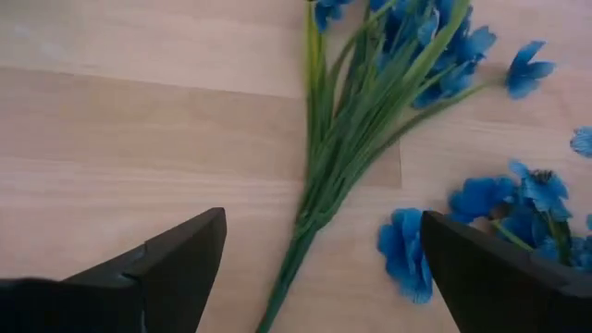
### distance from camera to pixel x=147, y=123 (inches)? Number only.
6.2

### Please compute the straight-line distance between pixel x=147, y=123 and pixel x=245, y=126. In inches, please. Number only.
2.0

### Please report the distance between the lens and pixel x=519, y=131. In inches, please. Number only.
7.4

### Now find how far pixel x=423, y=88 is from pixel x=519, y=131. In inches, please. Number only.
3.3

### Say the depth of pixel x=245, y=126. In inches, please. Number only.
6.5

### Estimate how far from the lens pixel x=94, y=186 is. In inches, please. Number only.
5.8

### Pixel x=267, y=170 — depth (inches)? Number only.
6.3

